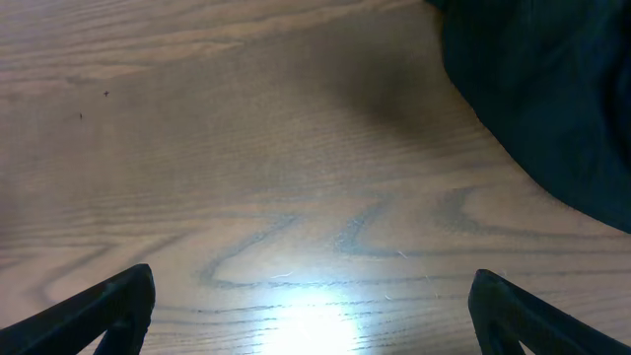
hand-frame displacement to the black garment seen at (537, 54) = right by 18 cm, then up by 5 cm, then forward by 20 cm
